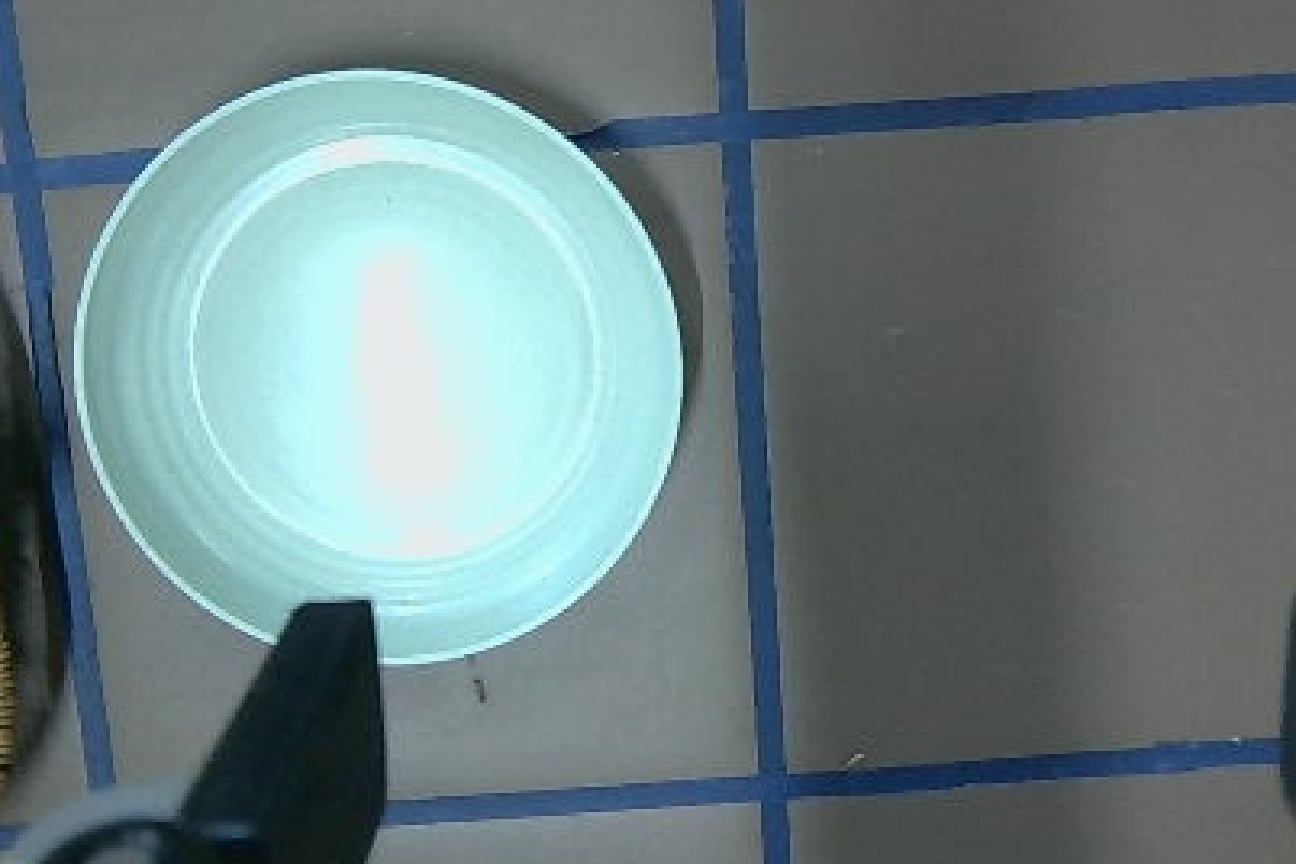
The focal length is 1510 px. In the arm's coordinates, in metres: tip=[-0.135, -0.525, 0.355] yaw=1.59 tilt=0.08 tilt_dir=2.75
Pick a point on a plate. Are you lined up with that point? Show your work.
Plate: at (378, 346)
Spot straight below the gripper: (746, 243)
Error right in the image ≈ -0.124 m
Error up in the image ≈ -0.033 m
Image right, in the arm's axes = (cos(yaw), sin(yaw)) = (cos(1.59), sin(1.59)) = (-0.019, 1.000)
Image up, in the arm's axes = (-sin(yaw), cos(yaw)) = (-1.000, -0.019)
Move = error right × image right + error up × image up = -0.124 × (-0.019, 1.000) + (-0.033) × (-1.000, -0.019) = (0.035, -0.123) m
Goal = tip + move = (-0.135, -0.525) + (0.035, -0.123) = (-0.100, -0.648) m
Length of the move = √(0.035² + (-0.123)²) = 0.128 m
Lined up (within 0.02 m)? 0.128 ≥ 0.02, so no
